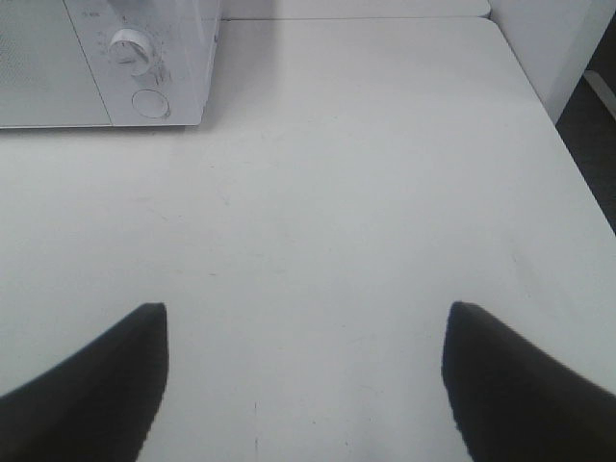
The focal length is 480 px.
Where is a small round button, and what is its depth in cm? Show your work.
Pixel: (150, 103)
Opposite edges: (133, 103), (168, 103)
Size in the image = 168 − 133 = 35 px
Real size ≈ 3.5 cm
Distance from the camera = focal length × real size / size in the image = 480 × 3.5 / 35 = 48.0 cm
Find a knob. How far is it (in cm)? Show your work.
Pixel: (131, 47)
Opposite edges: (119, 64), (147, 36)
Size in the image = √((147 − 119)² + (64 − 36)²) = 40 px
Real size ≈ 3.6 cm
Distance from the camera = focal length × real size / size in the image = 480 × 3.6 / 40 = 43.2 cm
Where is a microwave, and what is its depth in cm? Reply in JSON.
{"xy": [87, 63], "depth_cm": 45.1}
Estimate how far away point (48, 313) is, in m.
0.39
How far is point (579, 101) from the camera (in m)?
1.80
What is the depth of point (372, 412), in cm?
34.1
